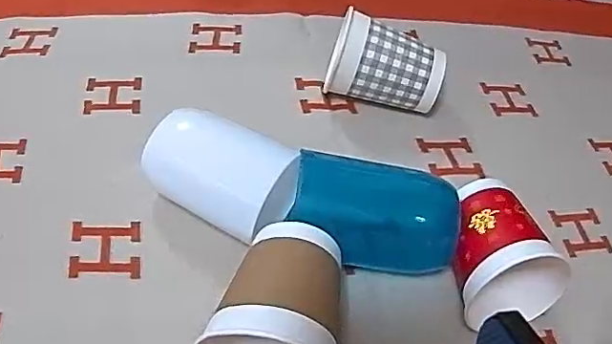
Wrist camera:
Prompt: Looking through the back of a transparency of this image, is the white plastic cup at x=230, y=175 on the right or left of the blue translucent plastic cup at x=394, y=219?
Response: right

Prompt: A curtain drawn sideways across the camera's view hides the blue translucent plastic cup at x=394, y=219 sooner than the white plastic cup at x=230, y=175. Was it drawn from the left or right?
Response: right

